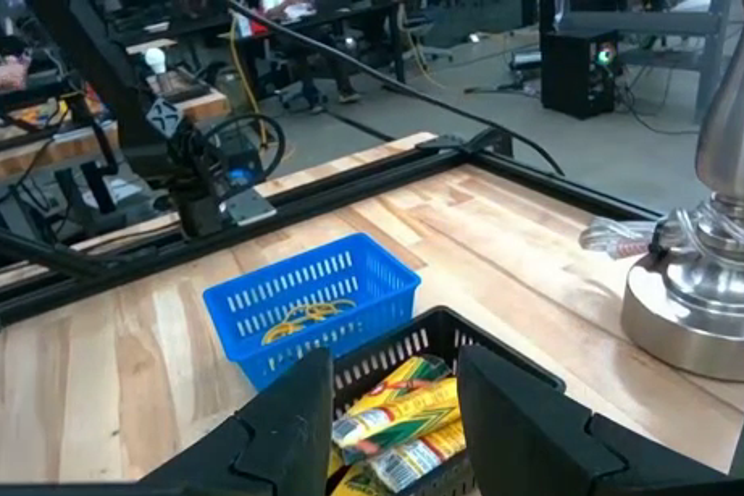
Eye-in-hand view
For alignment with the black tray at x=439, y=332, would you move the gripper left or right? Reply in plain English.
right
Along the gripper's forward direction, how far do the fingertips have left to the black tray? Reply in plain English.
The black tray: 24 cm.
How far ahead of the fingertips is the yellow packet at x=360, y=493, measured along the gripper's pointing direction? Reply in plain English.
It's 14 cm.
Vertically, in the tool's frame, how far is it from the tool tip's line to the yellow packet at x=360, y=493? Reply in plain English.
Roughly 15 cm down.
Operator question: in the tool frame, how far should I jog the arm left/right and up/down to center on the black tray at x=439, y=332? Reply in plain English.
It's 5 cm right and 10 cm down in the gripper's frame.
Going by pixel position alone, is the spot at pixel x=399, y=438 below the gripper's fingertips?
Yes.
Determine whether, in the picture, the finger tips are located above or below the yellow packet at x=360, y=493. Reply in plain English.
The finger tips appear above the yellow packet at x=360, y=493 in the picture.
